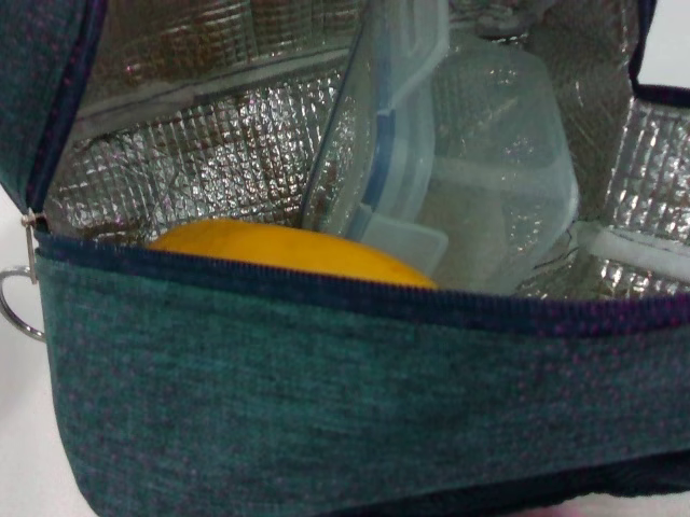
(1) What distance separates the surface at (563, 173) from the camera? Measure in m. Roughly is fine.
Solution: The depth is 0.21 m.
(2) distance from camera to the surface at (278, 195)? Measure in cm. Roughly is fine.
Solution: 30 cm or so.
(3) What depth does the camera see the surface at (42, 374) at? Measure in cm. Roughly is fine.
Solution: The depth is 30 cm.
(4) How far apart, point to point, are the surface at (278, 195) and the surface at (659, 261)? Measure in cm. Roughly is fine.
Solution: 16 cm
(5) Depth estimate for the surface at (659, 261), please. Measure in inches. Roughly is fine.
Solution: The depth is 9 in.
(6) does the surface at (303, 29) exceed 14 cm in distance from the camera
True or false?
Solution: True.
